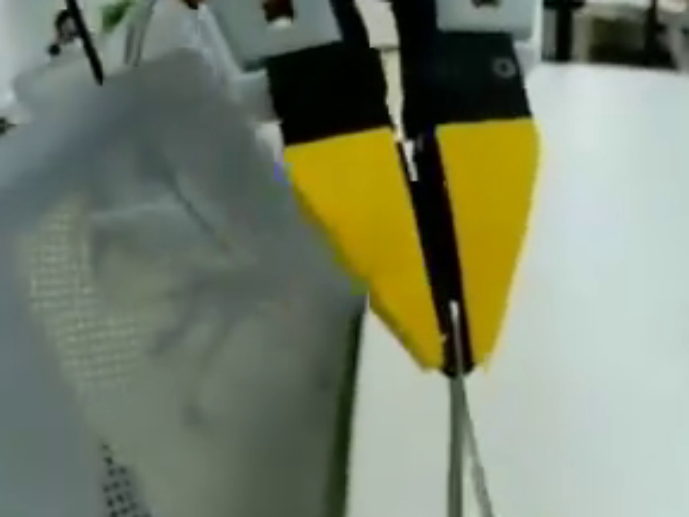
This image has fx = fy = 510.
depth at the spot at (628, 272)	25.4 centimeters.
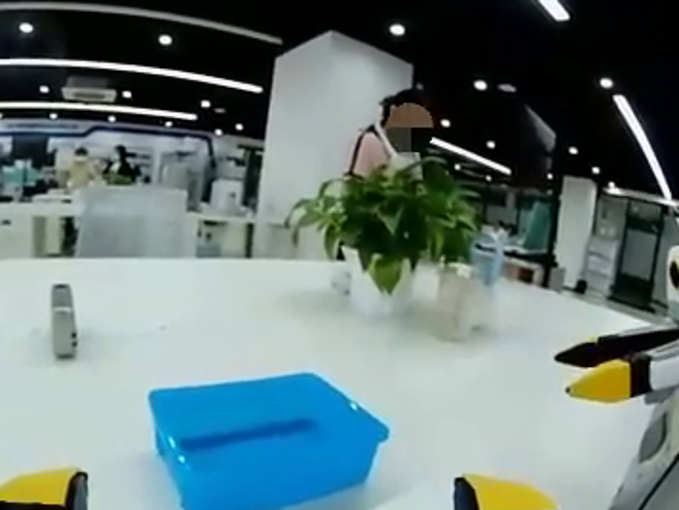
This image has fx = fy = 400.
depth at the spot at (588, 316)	119.8 centimeters.
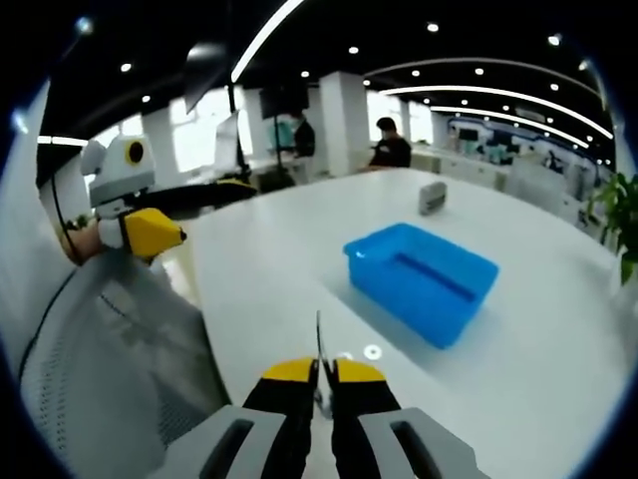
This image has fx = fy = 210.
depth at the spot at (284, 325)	22.7 centimeters.
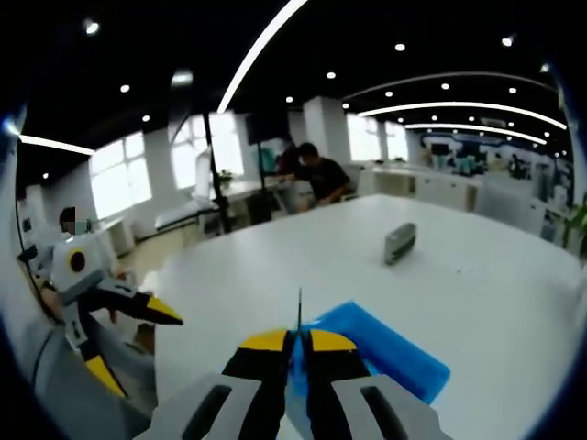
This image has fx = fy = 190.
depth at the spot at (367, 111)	424.2 centimeters.
